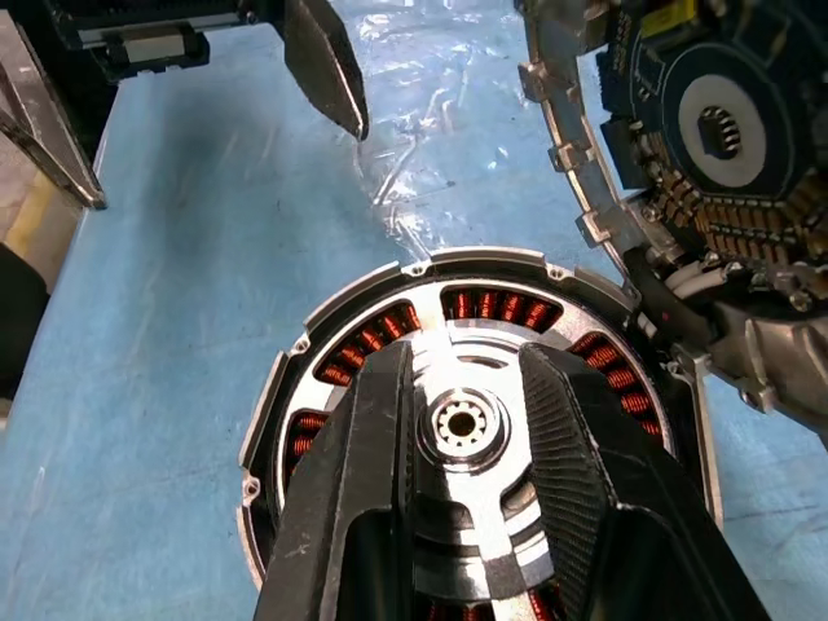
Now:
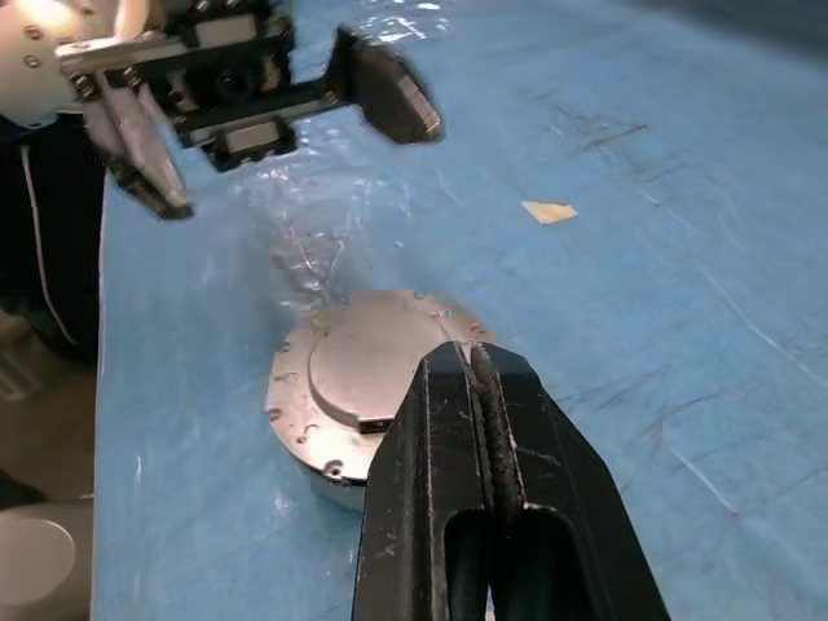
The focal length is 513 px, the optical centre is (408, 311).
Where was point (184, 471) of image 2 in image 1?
[95, 476]
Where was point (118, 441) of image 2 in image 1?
[30, 400]
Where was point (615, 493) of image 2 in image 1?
on the gripper
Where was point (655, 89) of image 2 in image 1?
out of view
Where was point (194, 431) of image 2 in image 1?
[128, 410]
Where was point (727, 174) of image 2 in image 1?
out of view
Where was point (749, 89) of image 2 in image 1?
out of view
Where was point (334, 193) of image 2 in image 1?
[420, 63]
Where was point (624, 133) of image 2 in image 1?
out of view
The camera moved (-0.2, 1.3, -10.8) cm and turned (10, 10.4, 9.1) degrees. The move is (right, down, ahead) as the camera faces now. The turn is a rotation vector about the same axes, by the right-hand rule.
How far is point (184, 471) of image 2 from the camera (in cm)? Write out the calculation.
Match in image 1: (95, 476)
Lens distortion: small
Without the rotation = (95, 476) rotated by (-10, -10.4, -9.1) degrees = (-42, 686)
Shift in x = -42 - 184 = -226 px
Pixels from centre = -42 - 408 = -450 px
Depth = (focal length * move right - pixels from centre * move ahead) / shift = (513 * (-0.2) - (-450) * (-10.8)) / (-226) = (-102.6 - 4860) / (-226) = -4962.6 / (-226) = 22.0 cm
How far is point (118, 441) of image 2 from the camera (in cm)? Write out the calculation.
Match in image 1: (30, 400)
Lens distortion: small
Without the rotation = (30, 400) rotated by (-10, -10.4, -9.1) degrees = (-138, 605)
Shift in x = -138 - 118 = -256 px
Pixels from centre = -138 - 408 = -546 px
Depth = (focal length * move right - pixels from centre * move ahead) / shift = (513 * (-0.2) - (-546) * (-10.8)) / (-256) = (-102.6 - 5896.8) / (-256) = -5999.4 / (-256) = 23.4 cm
